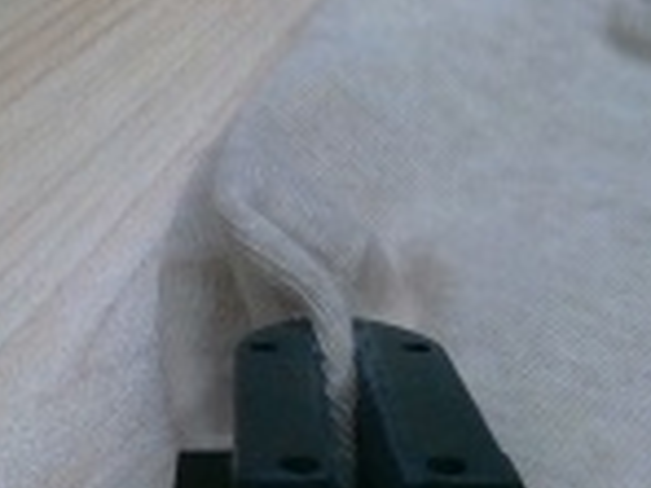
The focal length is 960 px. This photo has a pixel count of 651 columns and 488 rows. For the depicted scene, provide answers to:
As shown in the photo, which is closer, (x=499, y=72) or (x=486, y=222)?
(x=486, y=222)

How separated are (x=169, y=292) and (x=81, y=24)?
0.200 feet

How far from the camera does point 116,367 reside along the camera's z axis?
0.135m

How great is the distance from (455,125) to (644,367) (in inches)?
1.92

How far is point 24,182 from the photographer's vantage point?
0.497 feet

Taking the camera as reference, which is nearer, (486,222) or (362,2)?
(486,222)

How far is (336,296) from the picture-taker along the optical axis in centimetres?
11.1

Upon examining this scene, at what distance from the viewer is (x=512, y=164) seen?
14.5 centimetres

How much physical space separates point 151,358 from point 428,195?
46 millimetres

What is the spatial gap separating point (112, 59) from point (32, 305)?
5.0cm

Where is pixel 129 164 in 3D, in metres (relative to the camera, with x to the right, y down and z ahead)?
(-0.032, -0.013, 0.155)

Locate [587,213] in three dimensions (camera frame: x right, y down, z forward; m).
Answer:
(0.036, -0.004, 0.139)

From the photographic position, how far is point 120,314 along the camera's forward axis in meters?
0.139

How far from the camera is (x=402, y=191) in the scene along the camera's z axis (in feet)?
0.452

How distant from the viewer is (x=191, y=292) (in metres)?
0.133

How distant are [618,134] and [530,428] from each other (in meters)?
0.059

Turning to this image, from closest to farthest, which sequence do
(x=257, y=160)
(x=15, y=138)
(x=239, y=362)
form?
(x=239, y=362)
(x=257, y=160)
(x=15, y=138)

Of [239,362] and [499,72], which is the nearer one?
[239,362]

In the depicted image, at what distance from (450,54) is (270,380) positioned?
84mm

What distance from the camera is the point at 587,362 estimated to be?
0.390ft

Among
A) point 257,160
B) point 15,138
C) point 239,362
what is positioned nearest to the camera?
point 239,362

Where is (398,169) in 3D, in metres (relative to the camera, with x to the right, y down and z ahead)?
(0.010, -0.010, 0.141)

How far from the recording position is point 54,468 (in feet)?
0.412
